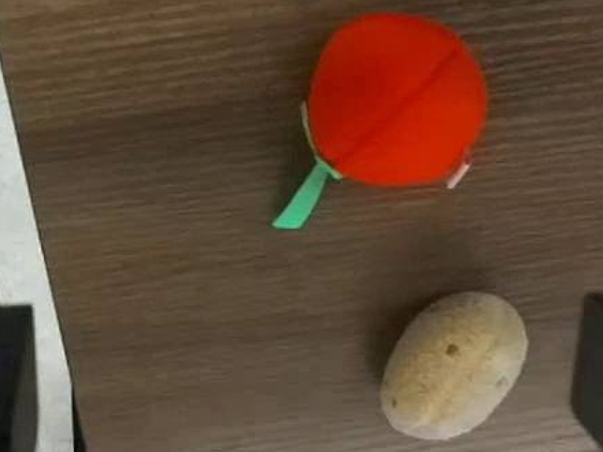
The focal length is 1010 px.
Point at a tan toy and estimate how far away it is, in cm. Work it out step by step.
Position in the image: (452, 366)
Opposite edges: (406, 436), (499, 297)
Size in pixels = √((499 − 406)² + (436 − 297)²) = 167 px
True size ≈ 5.9 cm
Depth = focal length × true size ÷ size in pixels = 1010 × 5.9 ÷ 167 = 35.7 cm
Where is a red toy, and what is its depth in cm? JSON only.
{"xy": [396, 100], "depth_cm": 31.7}
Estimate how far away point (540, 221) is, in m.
0.36
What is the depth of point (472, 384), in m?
0.35
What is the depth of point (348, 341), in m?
0.37
